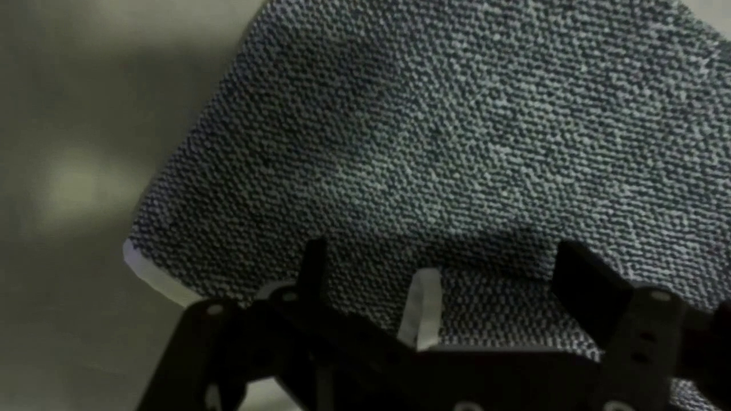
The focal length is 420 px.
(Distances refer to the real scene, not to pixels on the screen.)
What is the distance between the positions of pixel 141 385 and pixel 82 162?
123mm

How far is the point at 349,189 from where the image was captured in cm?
17.1

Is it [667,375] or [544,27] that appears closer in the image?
[667,375]

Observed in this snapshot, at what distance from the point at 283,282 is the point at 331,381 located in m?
0.076

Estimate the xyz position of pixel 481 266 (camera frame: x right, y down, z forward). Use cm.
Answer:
(5.0, 2.5, 17.9)

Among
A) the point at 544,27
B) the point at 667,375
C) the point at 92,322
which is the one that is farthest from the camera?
the point at 92,322

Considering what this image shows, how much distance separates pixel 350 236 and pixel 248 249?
42 mm

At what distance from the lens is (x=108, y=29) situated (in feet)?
0.566

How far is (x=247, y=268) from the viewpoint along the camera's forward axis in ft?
0.556

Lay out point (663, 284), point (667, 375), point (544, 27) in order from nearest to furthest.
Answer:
1. point (667, 375)
2. point (544, 27)
3. point (663, 284)

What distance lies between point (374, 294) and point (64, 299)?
157 millimetres

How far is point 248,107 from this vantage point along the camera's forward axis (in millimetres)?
163

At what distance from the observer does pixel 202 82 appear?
0.584ft

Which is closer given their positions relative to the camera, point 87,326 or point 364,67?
point 364,67

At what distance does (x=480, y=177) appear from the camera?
173mm

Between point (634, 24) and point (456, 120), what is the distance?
0.075 m

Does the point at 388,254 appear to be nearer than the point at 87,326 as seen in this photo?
Yes

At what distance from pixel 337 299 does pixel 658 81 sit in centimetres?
15.6

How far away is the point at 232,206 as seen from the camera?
16.7 cm

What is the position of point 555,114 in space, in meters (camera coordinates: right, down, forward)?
(0.076, -0.037, 0.168)

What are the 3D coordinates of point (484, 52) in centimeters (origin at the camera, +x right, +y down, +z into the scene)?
(4.6, -6.0, 16.2)

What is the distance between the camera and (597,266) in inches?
5.28

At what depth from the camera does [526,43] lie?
6.36 inches
